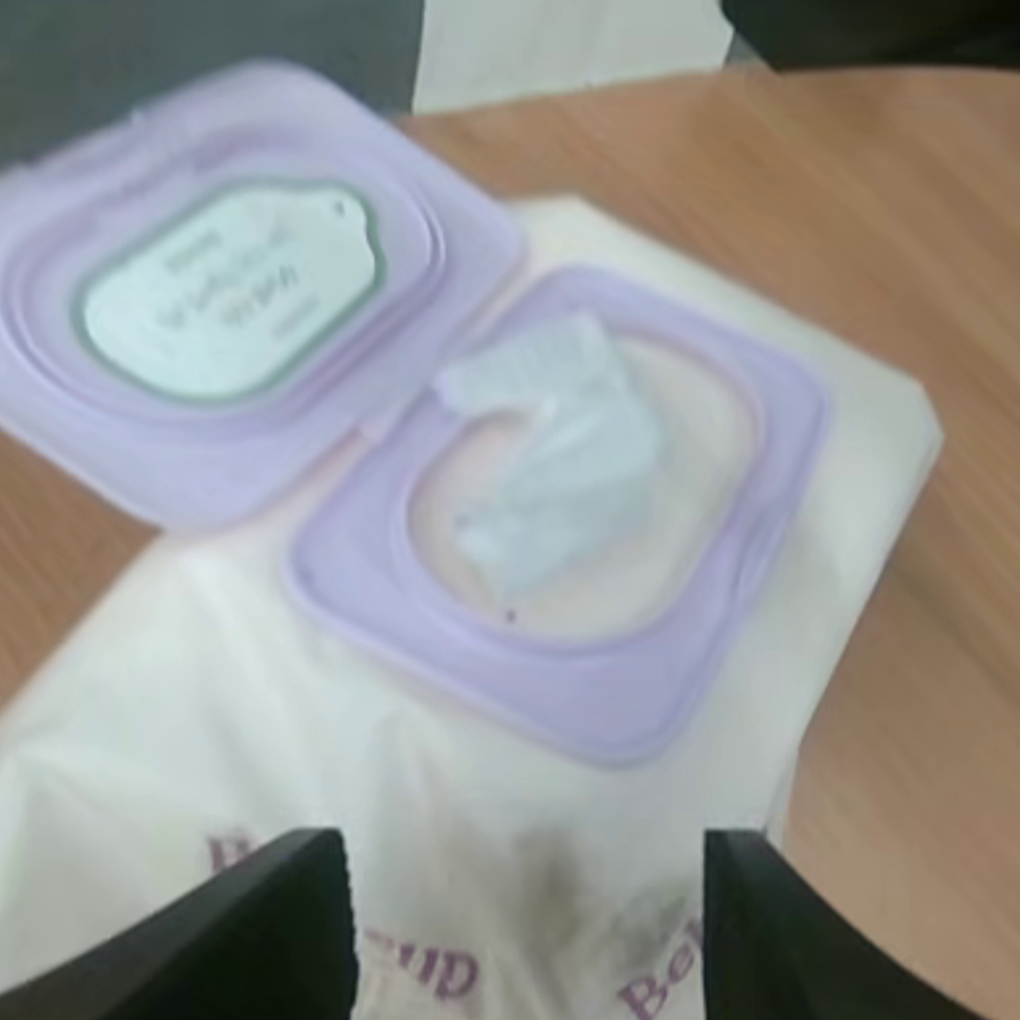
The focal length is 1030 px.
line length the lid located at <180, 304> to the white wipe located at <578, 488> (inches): 3
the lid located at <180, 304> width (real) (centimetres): 8
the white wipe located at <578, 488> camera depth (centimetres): 17
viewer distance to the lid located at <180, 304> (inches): 7
